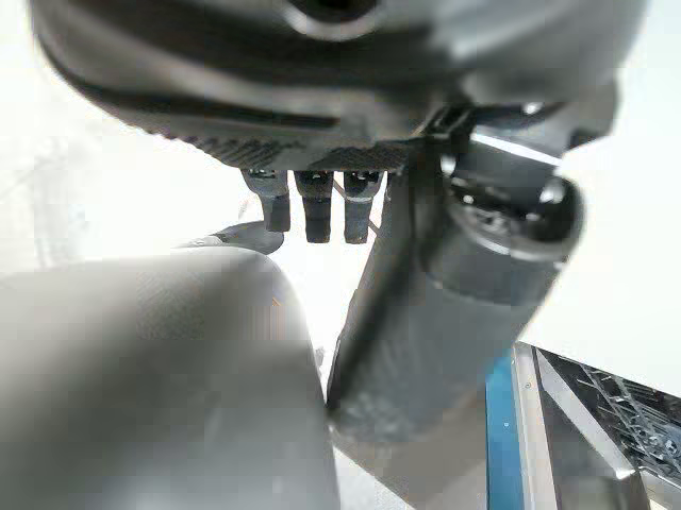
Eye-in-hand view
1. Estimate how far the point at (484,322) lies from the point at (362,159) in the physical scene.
about 4.4 centimeters
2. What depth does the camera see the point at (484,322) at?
about 5.9 centimeters
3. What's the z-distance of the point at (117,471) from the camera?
about 6.2 centimeters
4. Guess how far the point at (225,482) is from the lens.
about 7.0 centimeters
